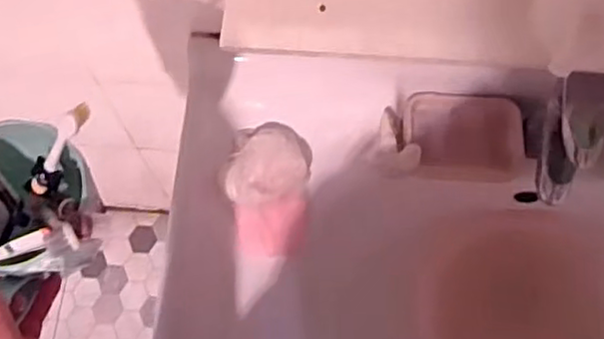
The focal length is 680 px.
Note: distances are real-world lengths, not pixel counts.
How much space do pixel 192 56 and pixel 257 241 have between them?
22.4cm

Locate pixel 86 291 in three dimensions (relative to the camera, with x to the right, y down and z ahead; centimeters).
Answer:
(-46.3, 26.0, 146.9)

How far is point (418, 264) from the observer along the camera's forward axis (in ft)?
2.643

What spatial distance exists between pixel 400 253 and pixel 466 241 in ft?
0.275

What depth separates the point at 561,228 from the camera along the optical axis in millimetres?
792

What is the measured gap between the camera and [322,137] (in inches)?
31.81

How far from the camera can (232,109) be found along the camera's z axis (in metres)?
0.793

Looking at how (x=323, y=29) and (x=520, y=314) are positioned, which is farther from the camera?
(x=520, y=314)

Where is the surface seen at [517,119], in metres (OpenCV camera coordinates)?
(0.248, -0.059, 0.785)

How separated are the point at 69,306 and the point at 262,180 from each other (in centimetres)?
88.6

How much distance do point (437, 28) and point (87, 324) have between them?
1.119 meters

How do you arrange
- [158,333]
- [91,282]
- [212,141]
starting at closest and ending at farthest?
1. [158,333]
2. [212,141]
3. [91,282]

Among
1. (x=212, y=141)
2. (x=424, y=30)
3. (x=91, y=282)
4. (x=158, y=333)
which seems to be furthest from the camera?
(x=91, y=282)

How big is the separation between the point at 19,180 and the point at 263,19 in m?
0.259

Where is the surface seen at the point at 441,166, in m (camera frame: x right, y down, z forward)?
(0.164, -0.005, 0.805)

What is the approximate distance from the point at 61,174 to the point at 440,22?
13.87 inches

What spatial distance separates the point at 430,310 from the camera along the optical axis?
2.641 ft

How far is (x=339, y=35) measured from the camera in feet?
1.994

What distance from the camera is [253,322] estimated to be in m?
0.740

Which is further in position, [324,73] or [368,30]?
[324,73]

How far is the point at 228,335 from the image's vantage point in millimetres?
726

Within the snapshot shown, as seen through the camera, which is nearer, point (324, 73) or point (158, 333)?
point (158, 333)

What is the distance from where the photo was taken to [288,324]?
2.474 feet
